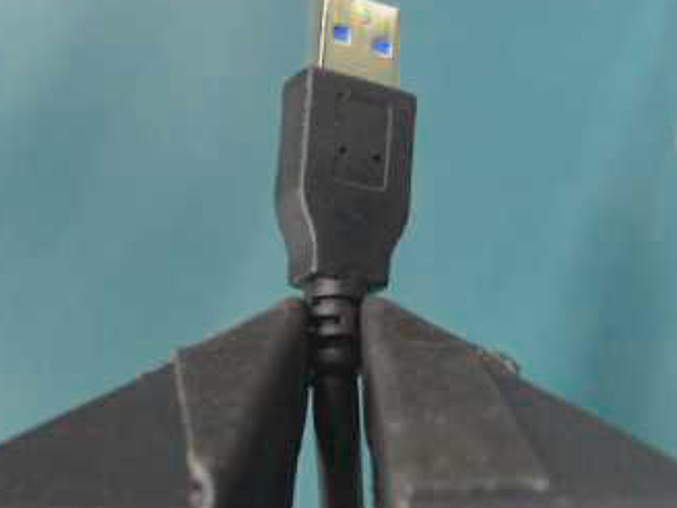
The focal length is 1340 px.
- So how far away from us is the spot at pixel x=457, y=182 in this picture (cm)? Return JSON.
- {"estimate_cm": 24.2}
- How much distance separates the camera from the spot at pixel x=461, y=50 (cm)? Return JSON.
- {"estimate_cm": 25.2}
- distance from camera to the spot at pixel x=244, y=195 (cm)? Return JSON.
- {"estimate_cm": 24.0}
